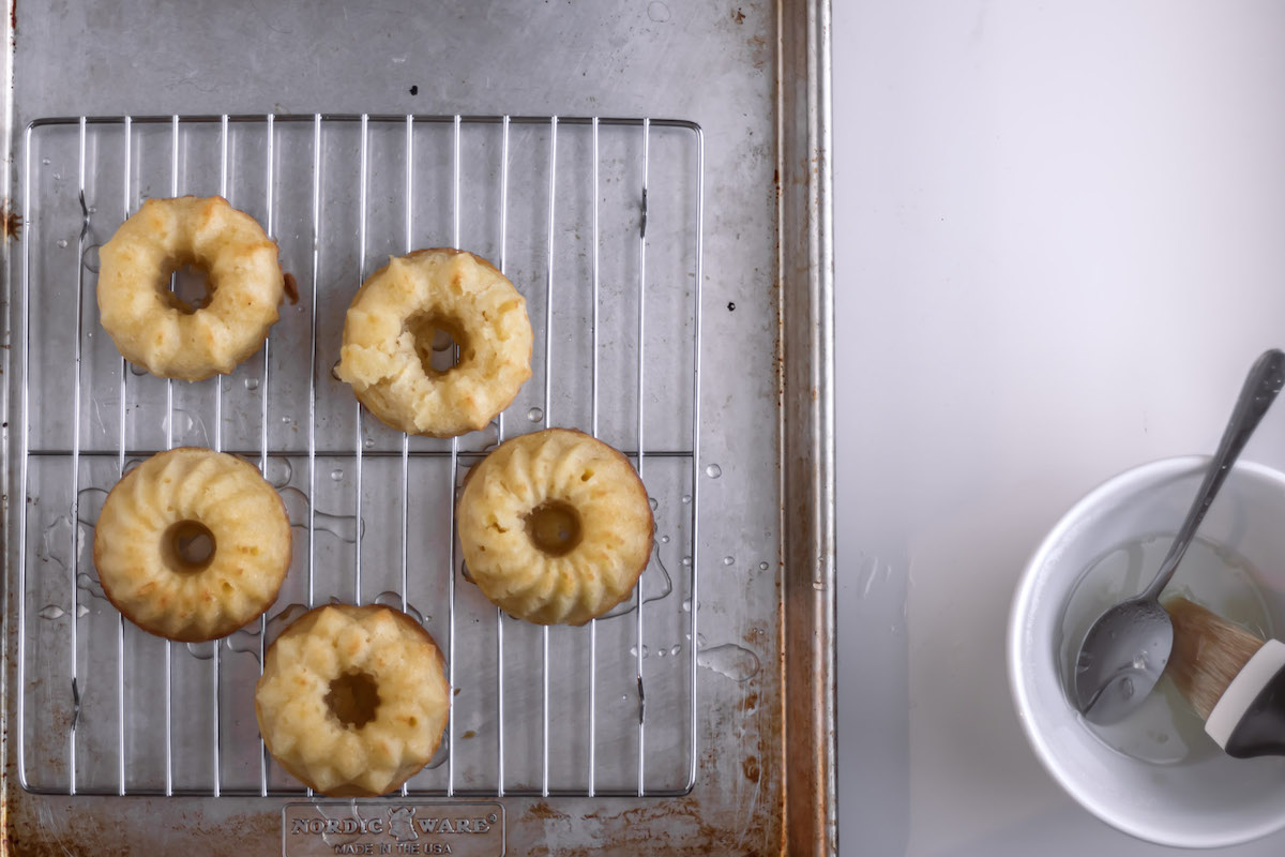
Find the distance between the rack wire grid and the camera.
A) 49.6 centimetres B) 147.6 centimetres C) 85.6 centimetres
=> A
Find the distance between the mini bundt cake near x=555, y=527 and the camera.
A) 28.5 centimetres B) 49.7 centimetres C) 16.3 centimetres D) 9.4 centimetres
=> B
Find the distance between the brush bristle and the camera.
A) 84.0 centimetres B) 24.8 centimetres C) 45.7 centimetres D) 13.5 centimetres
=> C
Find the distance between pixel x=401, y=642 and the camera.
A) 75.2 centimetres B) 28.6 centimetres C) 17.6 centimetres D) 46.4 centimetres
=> D
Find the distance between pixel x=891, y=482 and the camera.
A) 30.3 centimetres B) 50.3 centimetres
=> B
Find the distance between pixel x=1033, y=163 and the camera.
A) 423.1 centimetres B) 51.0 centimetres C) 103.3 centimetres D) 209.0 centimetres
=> B
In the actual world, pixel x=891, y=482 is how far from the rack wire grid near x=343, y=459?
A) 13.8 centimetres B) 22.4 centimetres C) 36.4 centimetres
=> B
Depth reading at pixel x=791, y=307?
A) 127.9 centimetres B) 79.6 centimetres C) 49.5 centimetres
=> C
